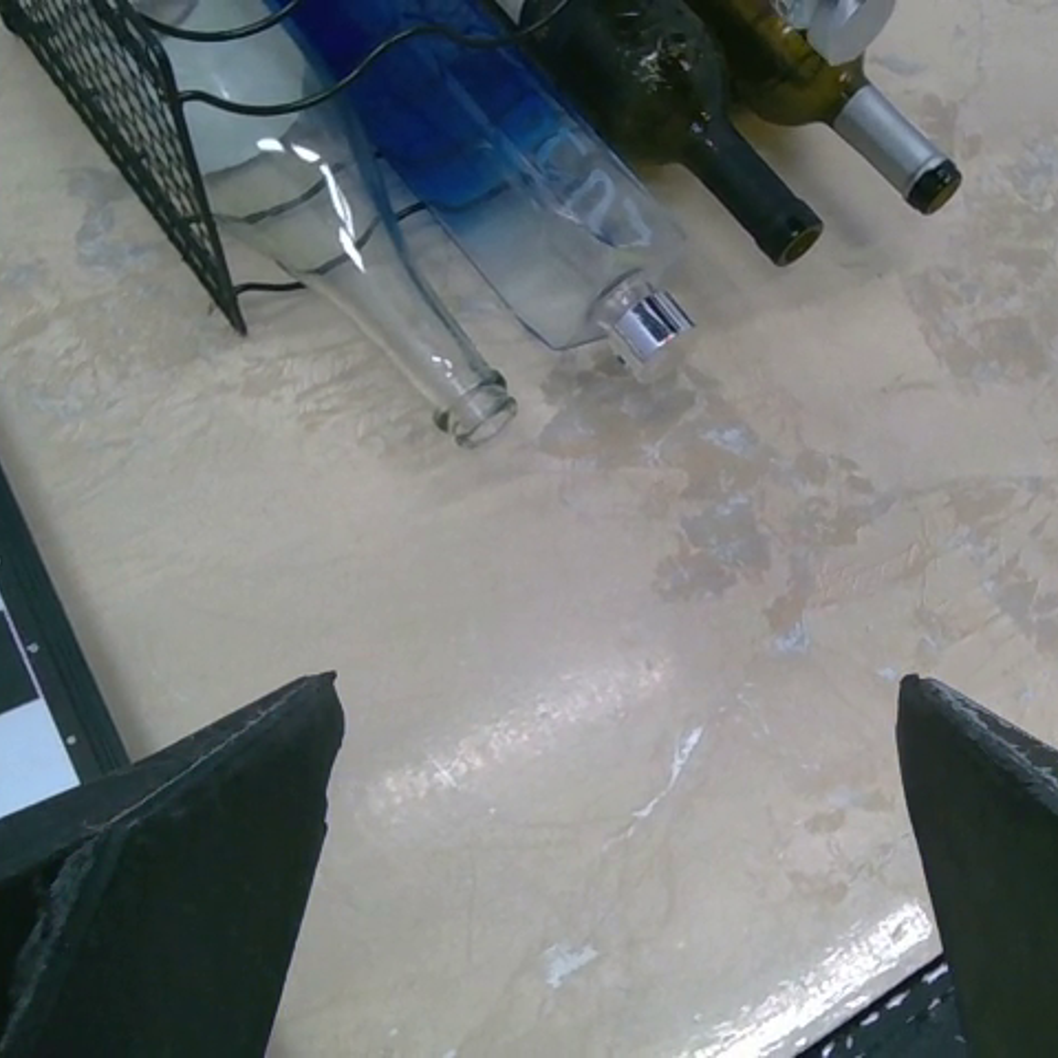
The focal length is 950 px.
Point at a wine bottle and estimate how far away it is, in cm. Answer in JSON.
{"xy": [541, 203], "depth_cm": 38.8}
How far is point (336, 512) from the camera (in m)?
0.390
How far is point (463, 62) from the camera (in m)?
0.414
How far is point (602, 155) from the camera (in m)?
0.413
